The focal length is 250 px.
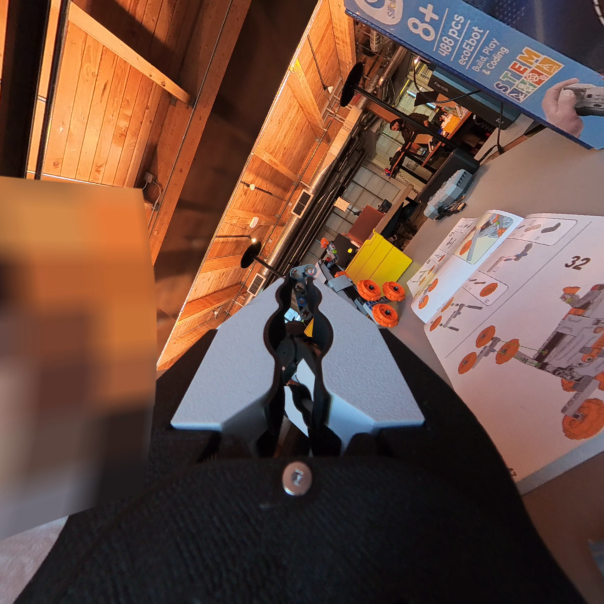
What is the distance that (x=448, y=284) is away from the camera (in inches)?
10.19

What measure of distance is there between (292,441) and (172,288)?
363.3 cm

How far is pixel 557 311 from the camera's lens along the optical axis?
0.431 ft

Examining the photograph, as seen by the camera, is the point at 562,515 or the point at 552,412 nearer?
the point at 562,515

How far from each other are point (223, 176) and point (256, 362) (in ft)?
10.91

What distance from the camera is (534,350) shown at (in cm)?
12.9

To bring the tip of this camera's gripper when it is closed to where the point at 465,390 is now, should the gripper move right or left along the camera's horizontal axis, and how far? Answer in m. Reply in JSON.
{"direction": "right", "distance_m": 0.102}

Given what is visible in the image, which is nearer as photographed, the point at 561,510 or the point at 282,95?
the point at 561,510

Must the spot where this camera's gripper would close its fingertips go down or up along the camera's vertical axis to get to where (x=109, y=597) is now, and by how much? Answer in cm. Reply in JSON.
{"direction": "down", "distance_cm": 5.7}

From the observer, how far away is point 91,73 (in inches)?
82.24

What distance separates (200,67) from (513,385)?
3736 millimetres

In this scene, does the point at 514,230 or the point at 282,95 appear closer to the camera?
the point at 514,230

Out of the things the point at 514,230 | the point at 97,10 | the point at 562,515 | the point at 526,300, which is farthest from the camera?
the point at 97,10

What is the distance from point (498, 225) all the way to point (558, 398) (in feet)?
0.61

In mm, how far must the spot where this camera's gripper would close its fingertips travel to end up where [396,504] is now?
119

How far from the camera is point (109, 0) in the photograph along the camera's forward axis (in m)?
1.93

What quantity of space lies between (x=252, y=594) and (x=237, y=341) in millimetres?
62

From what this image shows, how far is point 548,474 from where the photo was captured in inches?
3.66

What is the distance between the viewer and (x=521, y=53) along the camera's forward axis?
0.15 metres

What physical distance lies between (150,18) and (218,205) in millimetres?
1591

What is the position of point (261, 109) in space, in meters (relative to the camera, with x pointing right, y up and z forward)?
(-0.429, 2.034, 2.671)

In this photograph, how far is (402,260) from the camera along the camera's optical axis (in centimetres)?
51.9

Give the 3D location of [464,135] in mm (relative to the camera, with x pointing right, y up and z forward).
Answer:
(2041, 2100, 3189)

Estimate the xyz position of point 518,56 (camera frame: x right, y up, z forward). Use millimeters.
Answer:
(131, 149, 154)

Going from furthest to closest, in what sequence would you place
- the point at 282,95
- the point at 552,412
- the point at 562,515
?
1. the point at 282,95
2. the point at 552,412
3. the point at 562,515

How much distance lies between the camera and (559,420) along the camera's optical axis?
0.328 ft

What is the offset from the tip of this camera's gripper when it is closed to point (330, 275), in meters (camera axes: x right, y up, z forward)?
(0.050, 0.031, 0.272)
